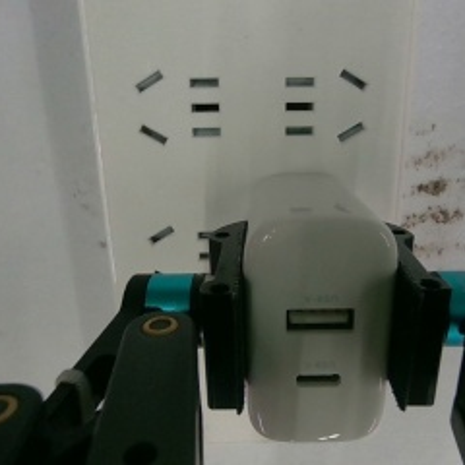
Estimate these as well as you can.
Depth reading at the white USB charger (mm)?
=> 84 mm
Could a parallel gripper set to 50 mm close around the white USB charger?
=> Yes
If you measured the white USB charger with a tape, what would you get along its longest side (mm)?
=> 68 mm
